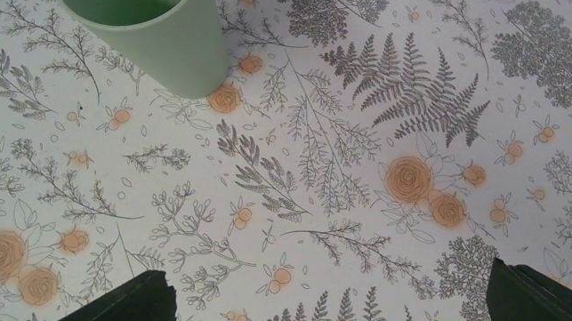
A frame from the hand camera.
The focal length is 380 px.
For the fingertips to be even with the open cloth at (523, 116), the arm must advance 25.8cm.
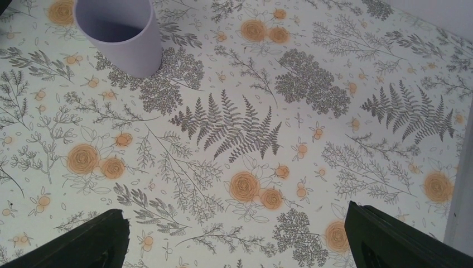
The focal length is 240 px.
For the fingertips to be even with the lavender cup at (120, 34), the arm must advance 26.3cm.
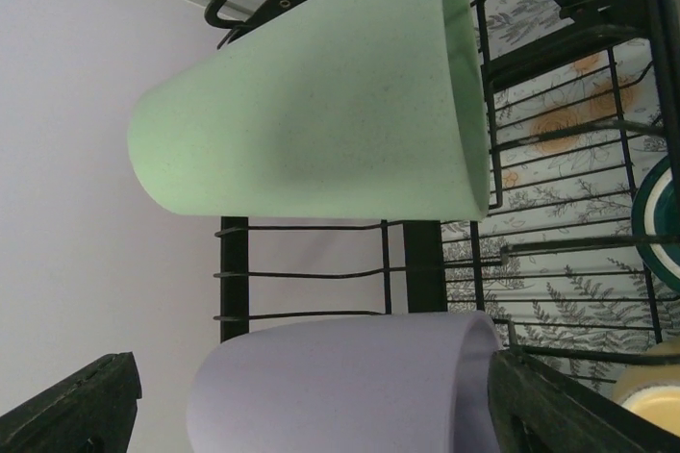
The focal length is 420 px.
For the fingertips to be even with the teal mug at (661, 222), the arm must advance 10.5cm.
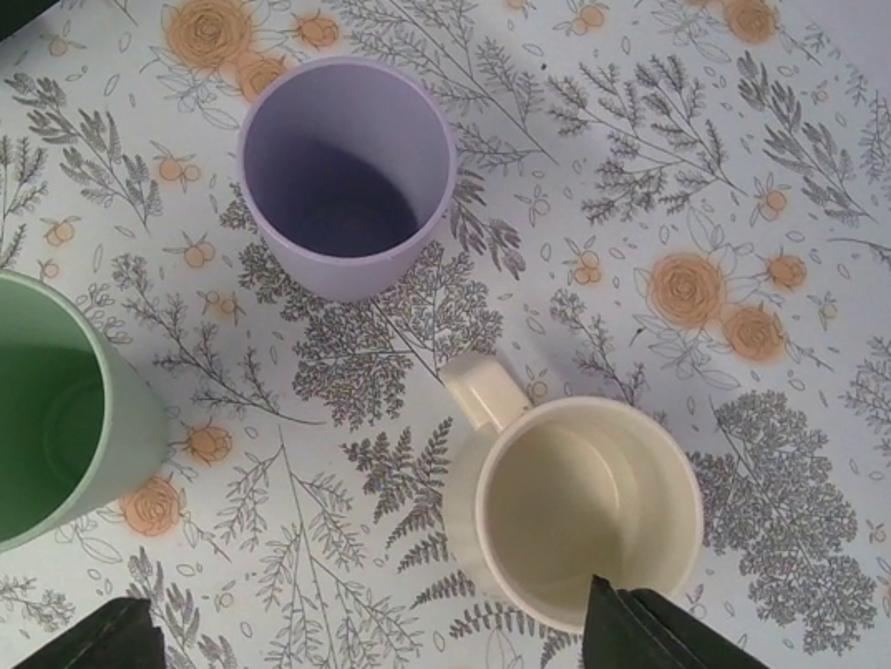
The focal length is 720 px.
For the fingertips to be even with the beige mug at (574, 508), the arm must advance 21.4cm.
